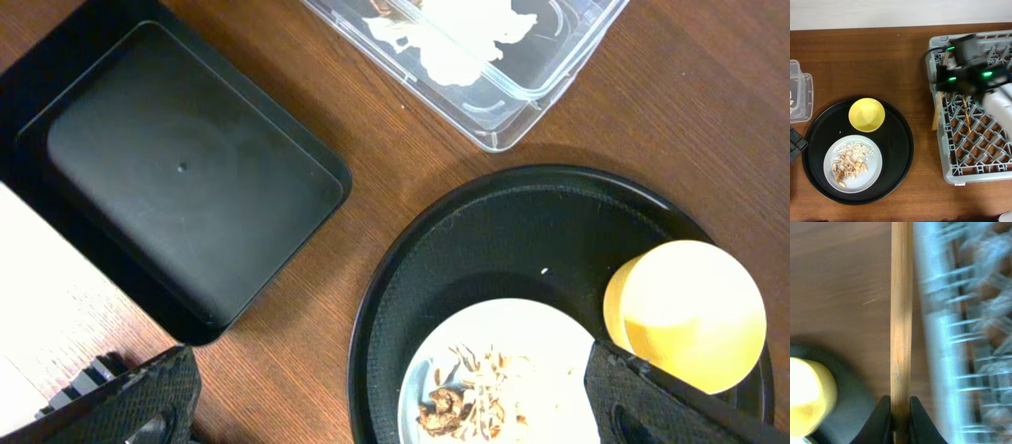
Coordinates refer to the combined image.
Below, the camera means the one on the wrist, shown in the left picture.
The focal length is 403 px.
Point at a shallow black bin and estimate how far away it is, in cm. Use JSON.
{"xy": [173, 185], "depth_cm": 34.8}
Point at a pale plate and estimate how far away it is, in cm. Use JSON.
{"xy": [519, 327], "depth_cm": 34.5}
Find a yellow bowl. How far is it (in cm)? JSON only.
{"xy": [692, 315], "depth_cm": 35.1}
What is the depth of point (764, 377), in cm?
35.0
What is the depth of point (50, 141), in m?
0.35
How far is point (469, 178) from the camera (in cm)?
37.1
